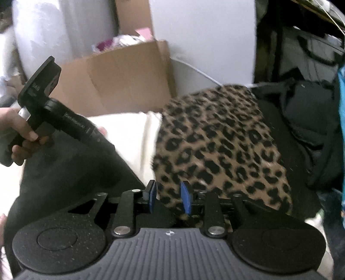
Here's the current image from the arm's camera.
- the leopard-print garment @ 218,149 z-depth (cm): 21.7
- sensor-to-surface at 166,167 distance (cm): 22.0
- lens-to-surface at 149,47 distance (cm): 29.4
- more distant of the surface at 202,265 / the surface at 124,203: surface at 124,203
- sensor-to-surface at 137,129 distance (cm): 37.4
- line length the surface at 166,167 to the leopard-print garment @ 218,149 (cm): 7.6
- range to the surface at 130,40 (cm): 38.0
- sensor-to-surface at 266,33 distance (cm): 37.8
